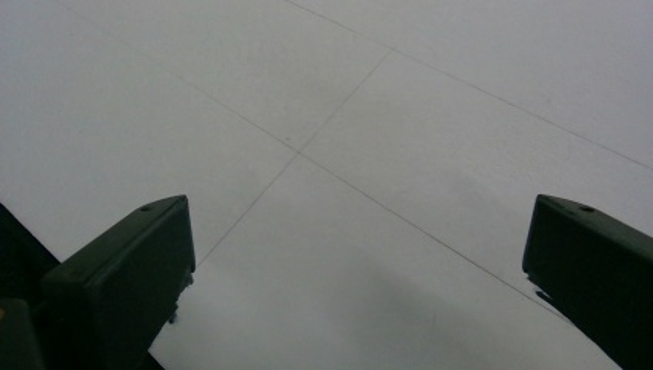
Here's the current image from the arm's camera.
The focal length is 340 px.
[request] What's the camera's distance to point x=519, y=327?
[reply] Around 135mm.
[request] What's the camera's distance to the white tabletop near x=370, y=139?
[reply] Around 179mm.
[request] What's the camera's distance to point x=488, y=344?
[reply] Around 132mm.
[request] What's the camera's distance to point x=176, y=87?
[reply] Around 199mm.
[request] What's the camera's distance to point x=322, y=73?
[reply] Around 201mm.
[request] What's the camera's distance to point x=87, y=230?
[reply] Around 161mm.
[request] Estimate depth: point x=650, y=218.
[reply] I'd say 153mm.
